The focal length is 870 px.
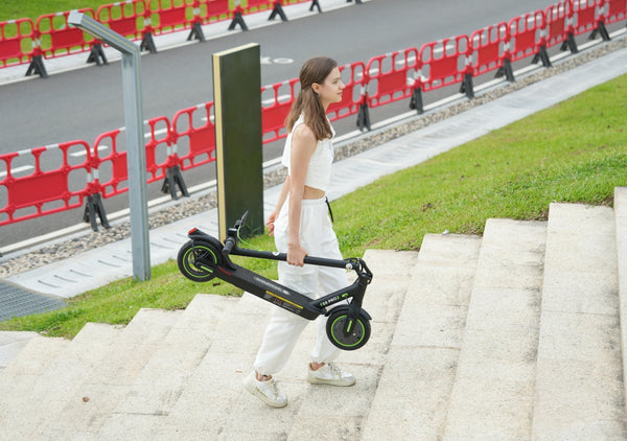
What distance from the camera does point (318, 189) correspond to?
15.8 ft

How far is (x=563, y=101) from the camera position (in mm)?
14414

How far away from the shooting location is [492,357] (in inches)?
201

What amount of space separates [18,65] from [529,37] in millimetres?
10599

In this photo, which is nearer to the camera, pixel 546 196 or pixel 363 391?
pixel 363 391

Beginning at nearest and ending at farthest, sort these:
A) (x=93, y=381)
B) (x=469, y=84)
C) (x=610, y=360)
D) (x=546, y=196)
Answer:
(x=610, y=360), (x=93, y=381), (x=546, y=196), (x=469, y=84)

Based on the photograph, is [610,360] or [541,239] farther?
[541,239]

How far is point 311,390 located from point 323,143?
1.53 metres

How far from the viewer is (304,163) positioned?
466 cm

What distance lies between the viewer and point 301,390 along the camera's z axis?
5324 mm

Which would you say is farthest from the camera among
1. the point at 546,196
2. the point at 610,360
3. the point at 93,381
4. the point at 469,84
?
the point at 469,84

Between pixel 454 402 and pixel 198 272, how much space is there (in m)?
1.58

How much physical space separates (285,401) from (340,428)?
455 millimetres

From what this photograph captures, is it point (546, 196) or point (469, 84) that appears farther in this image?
point (469, 84)

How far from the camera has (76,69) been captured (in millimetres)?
18297

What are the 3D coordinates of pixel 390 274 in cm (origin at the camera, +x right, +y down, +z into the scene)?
(60, 42, 682)

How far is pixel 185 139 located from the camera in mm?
14406

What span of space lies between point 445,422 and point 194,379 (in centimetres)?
176

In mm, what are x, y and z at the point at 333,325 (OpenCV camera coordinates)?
(116, 597, 4941)

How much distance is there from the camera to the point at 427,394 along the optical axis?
4.97 m

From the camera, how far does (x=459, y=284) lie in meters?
6.26

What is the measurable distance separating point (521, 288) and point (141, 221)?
4.29 meters

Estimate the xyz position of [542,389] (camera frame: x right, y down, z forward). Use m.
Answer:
(1.20, 0.89, 4.57)
